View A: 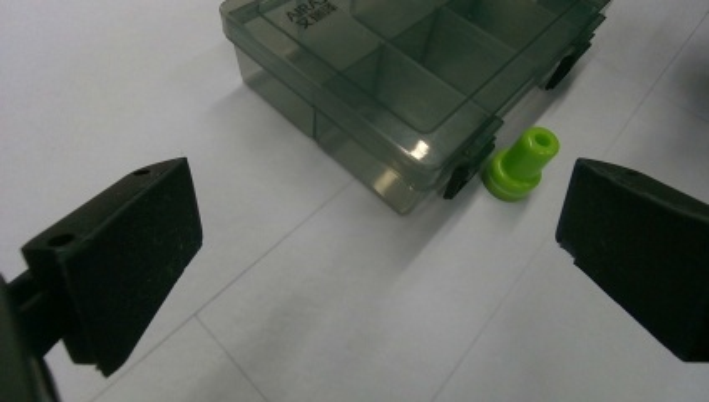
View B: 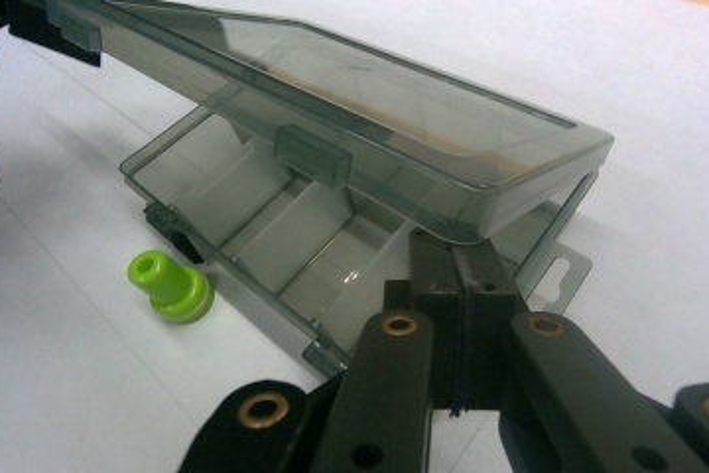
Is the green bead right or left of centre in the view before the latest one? right
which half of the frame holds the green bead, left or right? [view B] left
